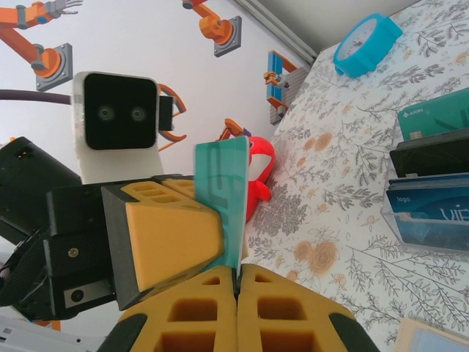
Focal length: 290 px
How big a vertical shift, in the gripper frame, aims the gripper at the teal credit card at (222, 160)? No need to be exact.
Up by 3 centimetres.
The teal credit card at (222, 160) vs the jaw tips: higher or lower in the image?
Higher.
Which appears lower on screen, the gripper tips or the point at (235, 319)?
The point at (235, 319).
